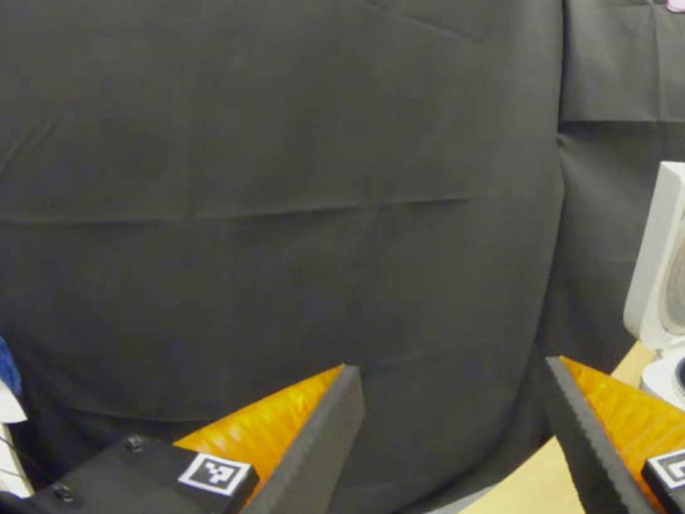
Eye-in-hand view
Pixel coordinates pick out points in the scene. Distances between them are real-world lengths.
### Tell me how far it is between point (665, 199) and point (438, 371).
0.688 meters.

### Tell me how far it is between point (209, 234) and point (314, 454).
0.503 meters.

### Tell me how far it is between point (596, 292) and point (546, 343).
0.242 meters.

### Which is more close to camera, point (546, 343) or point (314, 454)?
Point (314, 454).

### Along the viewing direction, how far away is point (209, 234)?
0.566 meters.

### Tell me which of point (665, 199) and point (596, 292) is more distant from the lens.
Point (596, 292).

